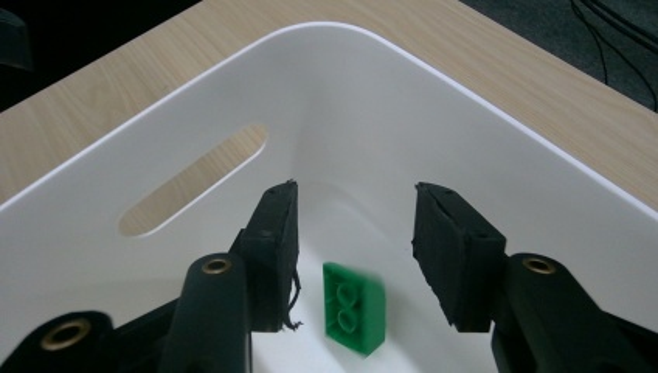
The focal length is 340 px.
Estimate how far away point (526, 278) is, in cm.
6.2
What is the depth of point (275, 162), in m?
0.198
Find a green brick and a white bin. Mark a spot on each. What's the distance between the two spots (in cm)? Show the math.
Green brick: pixel (354, 297), depth ≈ 18.6 cm
White bin: pixel (377, 126), depth ≈ 17.2 cm
Gap in the image plane ≈ 9.2 cm
Depth gap = 18.6 - 17.2 = 1.4 cm
Total distance = √(gap in the image plane² + depth gap²) = √(9.2² + 1.4²) = 9.3 cm
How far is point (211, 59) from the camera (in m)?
0.343
